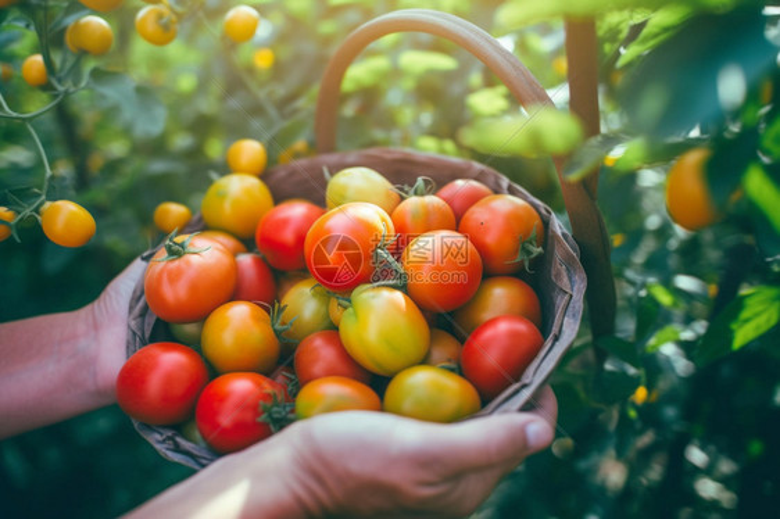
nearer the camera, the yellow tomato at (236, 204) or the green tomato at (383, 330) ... the green tomato
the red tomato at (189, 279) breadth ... 0.054 m
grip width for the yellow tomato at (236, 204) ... 0.042 m
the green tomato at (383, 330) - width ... 0.046 m
